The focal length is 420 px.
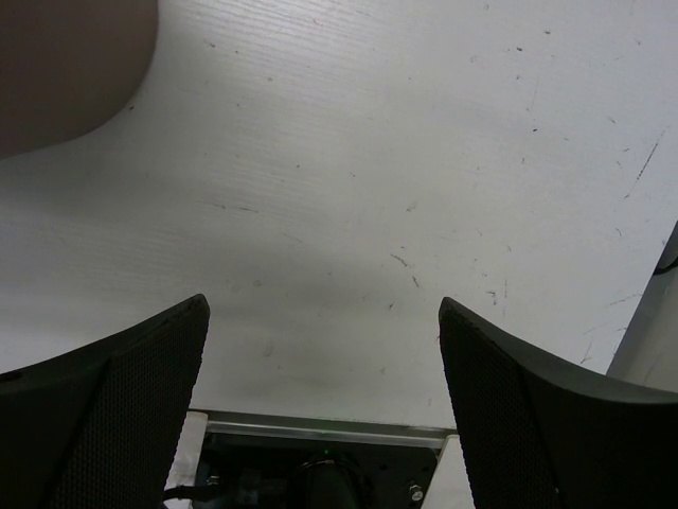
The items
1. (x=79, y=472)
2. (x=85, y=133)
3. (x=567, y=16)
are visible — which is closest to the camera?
(x=79, y=472)

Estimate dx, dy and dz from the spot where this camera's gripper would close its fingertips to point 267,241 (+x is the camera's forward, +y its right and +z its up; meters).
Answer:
(0.130, -0.042, 0.030)

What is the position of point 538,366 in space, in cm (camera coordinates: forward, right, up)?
(8.5, 4.1, -2.2)

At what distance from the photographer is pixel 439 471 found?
372 mm

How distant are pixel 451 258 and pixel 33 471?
279mm

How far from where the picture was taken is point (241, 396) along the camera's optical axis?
0.312 meters

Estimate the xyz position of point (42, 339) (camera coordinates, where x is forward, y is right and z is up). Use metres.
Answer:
(0.271, -0.196, -0.052)

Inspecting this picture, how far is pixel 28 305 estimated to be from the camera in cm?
26.2

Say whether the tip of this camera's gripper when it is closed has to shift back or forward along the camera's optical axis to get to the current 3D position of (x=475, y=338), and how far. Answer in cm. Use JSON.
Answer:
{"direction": "back", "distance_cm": 4.3}

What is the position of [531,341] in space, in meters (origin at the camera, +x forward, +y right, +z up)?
(0.350, 0.163, -0.069)

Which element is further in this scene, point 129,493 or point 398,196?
point 398,196

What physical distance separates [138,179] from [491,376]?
0.234 meters

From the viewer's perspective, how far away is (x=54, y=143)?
236 mm

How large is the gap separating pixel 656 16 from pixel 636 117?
0.065 metres

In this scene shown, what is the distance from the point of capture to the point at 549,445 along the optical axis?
6.9 centimetres

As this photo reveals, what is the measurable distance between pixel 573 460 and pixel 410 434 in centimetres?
31.7

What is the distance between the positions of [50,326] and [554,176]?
1.201 feet

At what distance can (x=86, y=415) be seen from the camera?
0.260 feet

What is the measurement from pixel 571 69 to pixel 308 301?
0.243 meters

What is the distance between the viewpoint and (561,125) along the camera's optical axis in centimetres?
29.4

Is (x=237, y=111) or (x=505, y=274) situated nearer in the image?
(x=237, y=111)

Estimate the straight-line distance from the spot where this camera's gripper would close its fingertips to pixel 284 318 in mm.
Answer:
155

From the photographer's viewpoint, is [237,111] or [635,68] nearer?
[237,111]

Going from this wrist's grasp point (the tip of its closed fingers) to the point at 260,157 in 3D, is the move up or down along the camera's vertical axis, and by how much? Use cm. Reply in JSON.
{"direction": "up", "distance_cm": 8.2}

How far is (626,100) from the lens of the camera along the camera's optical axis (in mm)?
298

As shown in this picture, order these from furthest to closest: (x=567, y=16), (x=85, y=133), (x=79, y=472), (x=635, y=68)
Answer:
(x=635, y=68) > (x=567, y=16) > (x=85, y=133) > (x=79, y=472)

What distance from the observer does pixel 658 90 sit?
300mm
